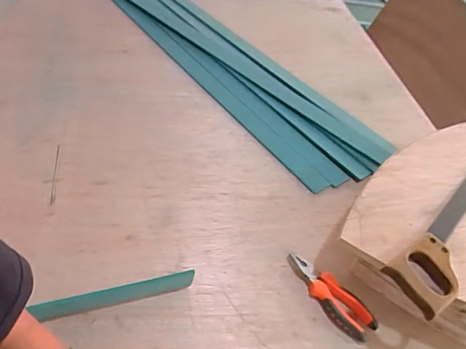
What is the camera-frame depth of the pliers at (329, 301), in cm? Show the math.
Opposite edges: (289, 252), (375, 330)
True size across the view ~ 20.2 cm
Size in the image = sqrt((375 - 289)**2 + (330 - 252)**2) = 116 px
Focal length ~ 390 px
Distance = focal length * true size / size in the image = 390 * 20.2 / 116 = 67.9 cm
